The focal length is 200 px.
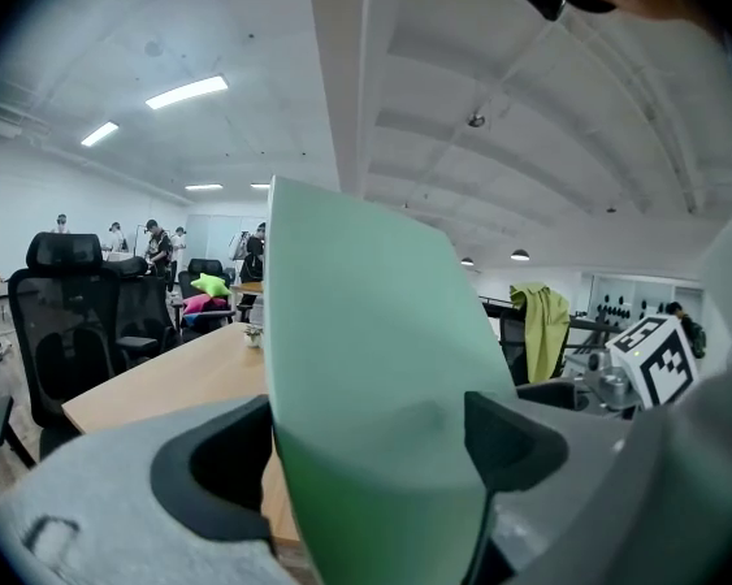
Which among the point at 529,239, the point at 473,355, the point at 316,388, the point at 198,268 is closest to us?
the point at 316,388

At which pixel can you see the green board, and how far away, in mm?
[367,402], 94 mm

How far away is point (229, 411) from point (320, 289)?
0.077 meters

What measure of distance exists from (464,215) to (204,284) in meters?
6.206

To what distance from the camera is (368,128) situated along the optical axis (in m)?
2.762

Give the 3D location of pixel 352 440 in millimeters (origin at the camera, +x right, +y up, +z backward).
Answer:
(-7, -72, -81)

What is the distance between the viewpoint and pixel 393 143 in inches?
125.13

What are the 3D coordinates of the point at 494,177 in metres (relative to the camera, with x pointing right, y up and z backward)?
(2.767, 2.542, -3.463)

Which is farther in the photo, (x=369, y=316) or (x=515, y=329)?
(x=515, y=329)

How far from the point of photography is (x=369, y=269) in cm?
13.1

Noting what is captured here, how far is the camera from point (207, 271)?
65.34 inches

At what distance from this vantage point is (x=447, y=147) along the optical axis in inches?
117.02

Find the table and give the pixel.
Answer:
[172, 376]

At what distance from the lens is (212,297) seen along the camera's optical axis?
1494 mm

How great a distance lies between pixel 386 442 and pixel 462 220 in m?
6.657

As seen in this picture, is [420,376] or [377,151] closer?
[420,376]

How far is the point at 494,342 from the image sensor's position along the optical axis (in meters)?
0.153

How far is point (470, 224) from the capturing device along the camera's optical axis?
18.452 feet

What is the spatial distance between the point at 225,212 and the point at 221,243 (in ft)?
3.114
